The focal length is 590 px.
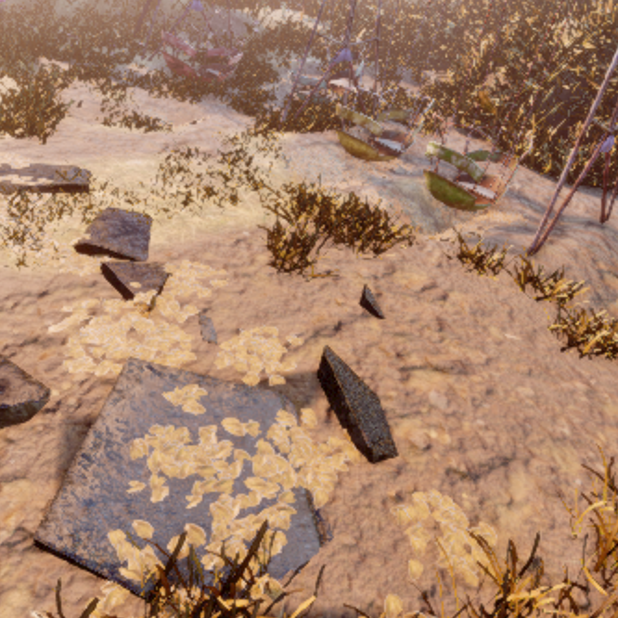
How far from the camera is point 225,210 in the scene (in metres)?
8.28

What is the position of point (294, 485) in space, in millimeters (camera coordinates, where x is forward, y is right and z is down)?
(4465, -90, 1166)

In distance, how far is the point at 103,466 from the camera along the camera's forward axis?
425cm

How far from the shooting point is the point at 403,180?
36.3 ft

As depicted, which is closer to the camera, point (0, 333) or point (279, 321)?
point (0, 333)

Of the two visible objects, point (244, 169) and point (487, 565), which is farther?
point (244, 169)

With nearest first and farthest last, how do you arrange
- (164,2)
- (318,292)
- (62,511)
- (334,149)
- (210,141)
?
(62,511) → (318,292) → (210,141) → (334,149) → (164,2)

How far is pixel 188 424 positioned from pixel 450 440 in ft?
7.02

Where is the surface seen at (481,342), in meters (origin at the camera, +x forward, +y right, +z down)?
(6.52, 1.88, 0.30)

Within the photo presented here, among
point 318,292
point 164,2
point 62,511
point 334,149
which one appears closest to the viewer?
point 62,511

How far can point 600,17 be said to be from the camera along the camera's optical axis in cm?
1440

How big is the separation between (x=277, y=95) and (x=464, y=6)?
1647cm

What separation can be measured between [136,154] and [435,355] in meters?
6.06

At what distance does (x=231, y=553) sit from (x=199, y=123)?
9.53 metres

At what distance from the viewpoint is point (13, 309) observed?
5.69 meters

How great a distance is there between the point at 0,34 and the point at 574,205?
47.5 ft

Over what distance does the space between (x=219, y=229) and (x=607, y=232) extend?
6.95 m

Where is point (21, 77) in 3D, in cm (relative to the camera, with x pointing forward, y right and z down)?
(1129, -563, -460)

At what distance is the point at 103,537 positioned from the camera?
154 inches

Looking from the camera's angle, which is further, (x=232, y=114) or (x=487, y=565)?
(x=232, y=114)

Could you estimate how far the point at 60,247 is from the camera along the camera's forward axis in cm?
666

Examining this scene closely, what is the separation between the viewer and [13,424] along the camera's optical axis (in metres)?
4.60

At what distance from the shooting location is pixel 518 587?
12.9 feet
